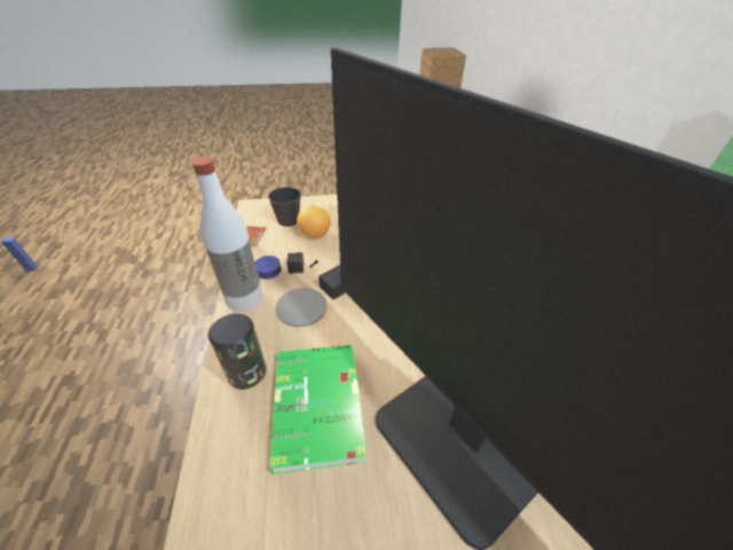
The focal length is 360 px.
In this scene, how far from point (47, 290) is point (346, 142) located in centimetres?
212.2

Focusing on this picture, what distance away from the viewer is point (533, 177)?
0.868ft

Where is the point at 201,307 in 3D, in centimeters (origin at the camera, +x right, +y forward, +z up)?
(-81.3, 175.1, -16.0)

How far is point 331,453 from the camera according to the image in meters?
0.500

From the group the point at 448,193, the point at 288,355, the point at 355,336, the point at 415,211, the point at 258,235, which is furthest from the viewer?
the point at 258,235

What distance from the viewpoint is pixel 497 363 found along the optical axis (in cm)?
38.1

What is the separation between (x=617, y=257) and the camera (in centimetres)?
23.8

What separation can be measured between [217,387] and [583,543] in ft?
1.839

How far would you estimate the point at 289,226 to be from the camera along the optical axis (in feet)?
3.072

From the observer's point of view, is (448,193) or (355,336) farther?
(355,336)

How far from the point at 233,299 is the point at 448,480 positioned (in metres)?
0.486

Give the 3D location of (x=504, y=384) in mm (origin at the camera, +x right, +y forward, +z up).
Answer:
(149, 386, -118)

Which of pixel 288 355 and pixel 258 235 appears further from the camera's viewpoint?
pixel 258 235

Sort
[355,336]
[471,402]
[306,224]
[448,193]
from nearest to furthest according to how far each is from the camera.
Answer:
[448,193] → [471,402] → [355,336] → [306,224]

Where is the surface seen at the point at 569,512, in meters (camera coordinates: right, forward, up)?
(0.218, 0.382, -0.255)

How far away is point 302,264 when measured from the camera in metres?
0.798

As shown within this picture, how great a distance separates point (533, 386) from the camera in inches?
13.84

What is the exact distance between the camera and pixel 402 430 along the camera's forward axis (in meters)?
0.537

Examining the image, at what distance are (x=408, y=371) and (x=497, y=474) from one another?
0.200 metres

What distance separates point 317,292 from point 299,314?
0.068 metres

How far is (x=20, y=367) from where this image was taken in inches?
58.67

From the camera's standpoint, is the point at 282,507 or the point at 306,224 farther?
the point at 306,224

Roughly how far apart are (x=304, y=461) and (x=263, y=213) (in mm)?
677
